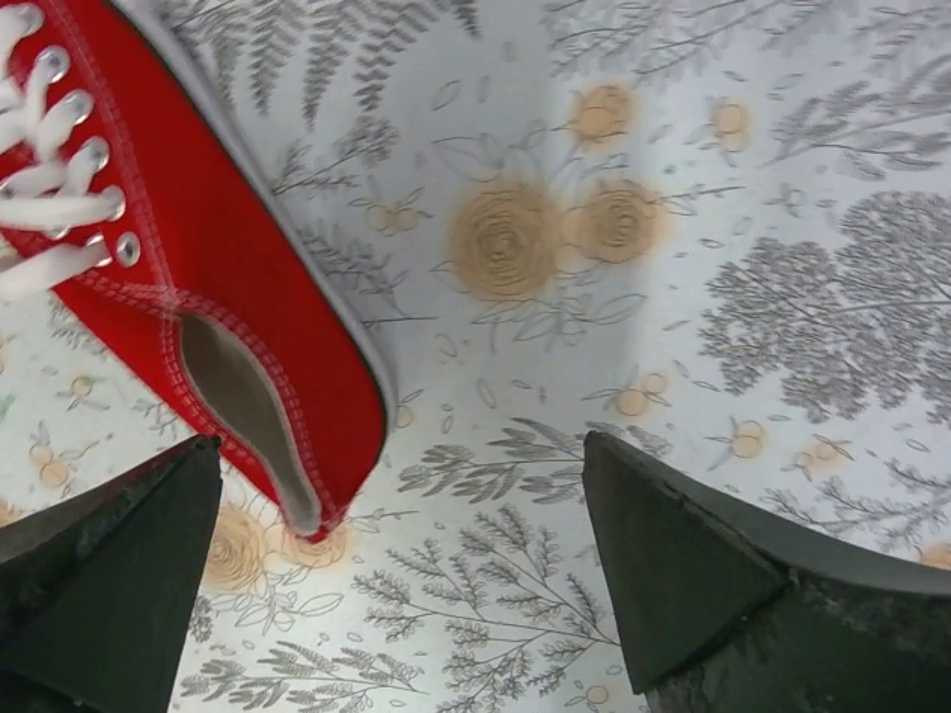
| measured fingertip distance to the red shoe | 15.7 cm |
